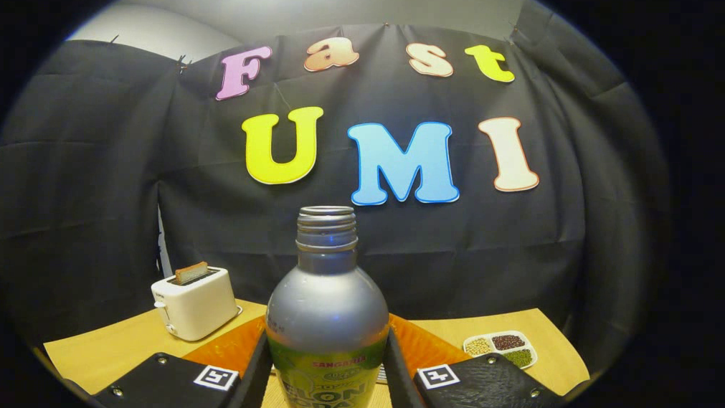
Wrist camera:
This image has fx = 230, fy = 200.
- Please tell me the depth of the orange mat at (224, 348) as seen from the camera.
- That's 7.8 cm.
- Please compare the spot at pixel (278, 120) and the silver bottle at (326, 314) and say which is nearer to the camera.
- The silver bottle at (326, 314) is closest.
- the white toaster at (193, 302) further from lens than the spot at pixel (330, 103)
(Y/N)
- N.
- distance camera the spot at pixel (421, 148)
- Approximately 67.5 cm.
